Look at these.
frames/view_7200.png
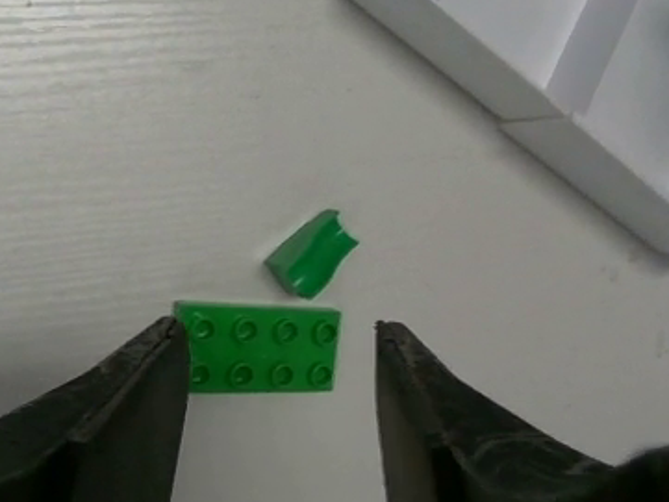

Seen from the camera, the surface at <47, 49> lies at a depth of 0.228 metres.
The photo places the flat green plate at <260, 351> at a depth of 0.264 metres.
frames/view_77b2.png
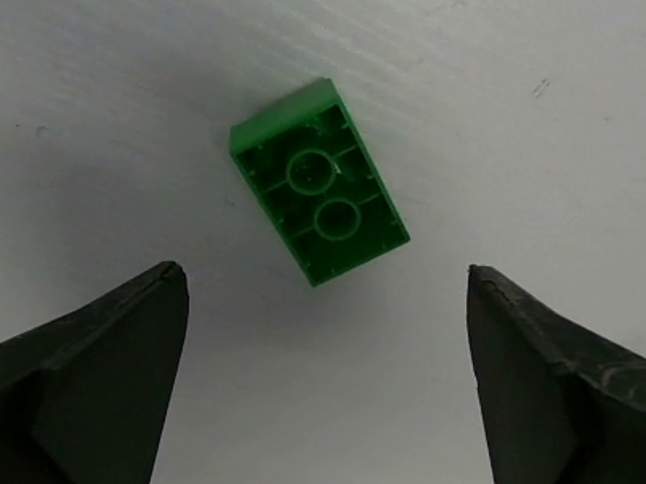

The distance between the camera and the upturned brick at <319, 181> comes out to 0.167 metres.
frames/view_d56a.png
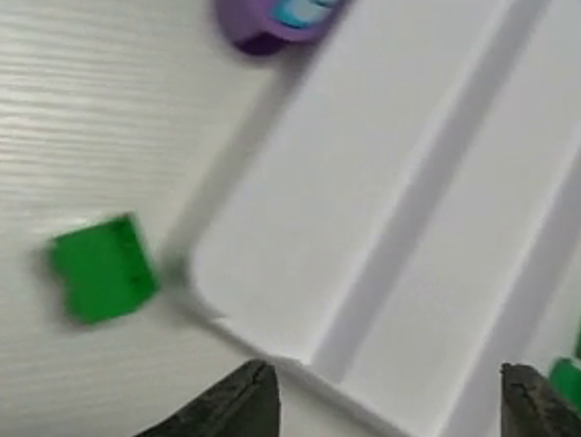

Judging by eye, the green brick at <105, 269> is 0.281 metres from the camera.
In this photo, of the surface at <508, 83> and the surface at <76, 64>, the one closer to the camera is the surface at <76, 64>.
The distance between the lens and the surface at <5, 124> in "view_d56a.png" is 0.300 metres.
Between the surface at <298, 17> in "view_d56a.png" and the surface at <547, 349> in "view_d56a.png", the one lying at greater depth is the surface at <547, 349> in "view_d56a.png".
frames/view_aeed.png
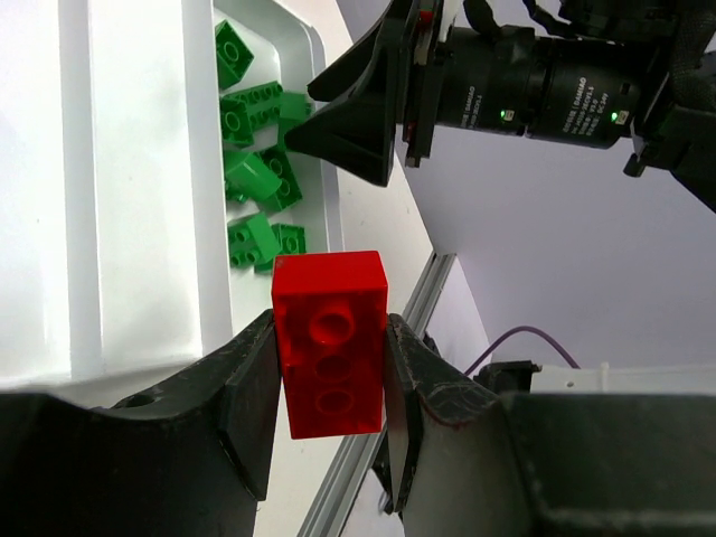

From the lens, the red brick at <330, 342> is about 0.127 metres away.
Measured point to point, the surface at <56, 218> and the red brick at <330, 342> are 0.182 metres apart.
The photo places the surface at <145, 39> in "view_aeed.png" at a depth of 0.282 metres.
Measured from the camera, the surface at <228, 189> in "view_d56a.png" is 0.301 metres away.
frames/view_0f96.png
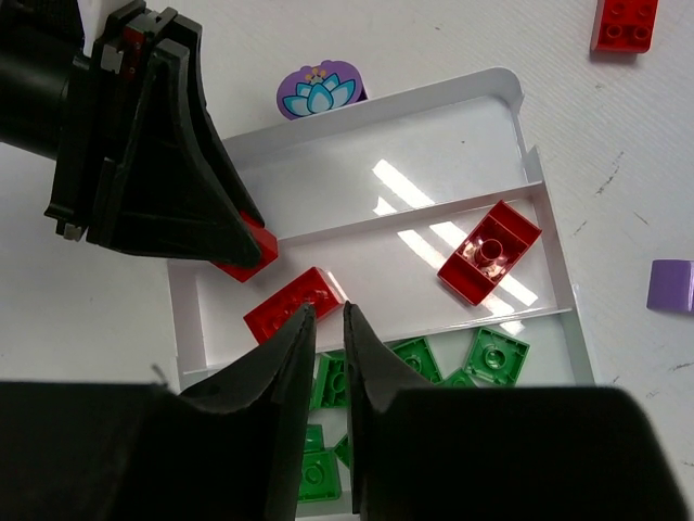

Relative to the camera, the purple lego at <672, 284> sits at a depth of 0.262 metres.
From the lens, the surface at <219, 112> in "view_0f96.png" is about 0.351 metres away.
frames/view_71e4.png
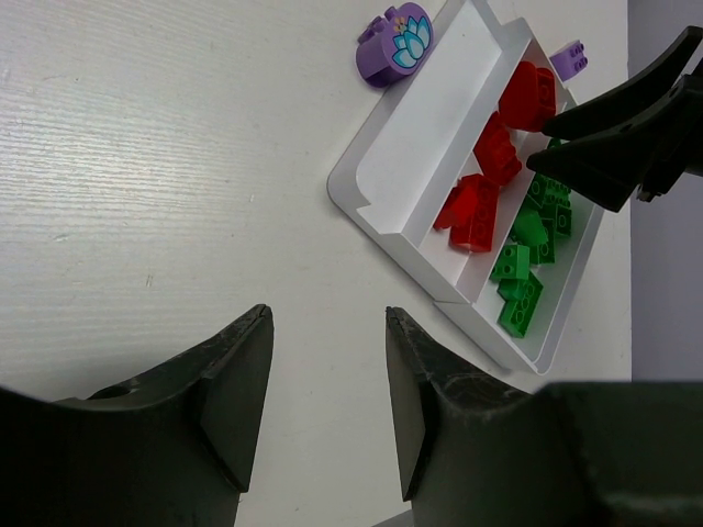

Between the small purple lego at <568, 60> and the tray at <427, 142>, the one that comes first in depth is the tray.
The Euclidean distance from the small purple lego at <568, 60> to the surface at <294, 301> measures 0.431 metres.
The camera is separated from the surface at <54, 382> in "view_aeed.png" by 0.212 metres.
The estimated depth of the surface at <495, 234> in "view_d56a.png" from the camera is 0.397 metres.
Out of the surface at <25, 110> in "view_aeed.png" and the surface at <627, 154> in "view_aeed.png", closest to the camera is the surface at <25, 110> in "view_aeed.png".
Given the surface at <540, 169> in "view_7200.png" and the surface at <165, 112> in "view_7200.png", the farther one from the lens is the surface at <540, 169> in "view_7200.png".
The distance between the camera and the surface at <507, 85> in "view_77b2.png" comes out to 0.182 metres.
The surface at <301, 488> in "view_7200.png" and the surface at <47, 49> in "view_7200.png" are 0.187 metres apart.
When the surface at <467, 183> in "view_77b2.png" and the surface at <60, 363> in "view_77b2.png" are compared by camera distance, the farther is the surface at <467, 183> in "view_77b2.png".
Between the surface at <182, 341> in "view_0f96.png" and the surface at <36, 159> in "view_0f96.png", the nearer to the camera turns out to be the surface at <182, 341> in "view_0f96.png".
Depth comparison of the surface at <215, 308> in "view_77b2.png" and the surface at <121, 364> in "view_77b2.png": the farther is the surface at <215, 308> in "view_77b2.png".
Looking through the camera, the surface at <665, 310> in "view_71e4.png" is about 0.633 metres away.
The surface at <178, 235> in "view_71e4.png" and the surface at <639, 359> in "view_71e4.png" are 0.701 metres apart.
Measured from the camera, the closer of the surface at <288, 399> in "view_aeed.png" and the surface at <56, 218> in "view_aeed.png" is the surface at <288, 399> in "view_aeed.png".
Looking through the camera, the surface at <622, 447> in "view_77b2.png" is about 0.064 metres away.
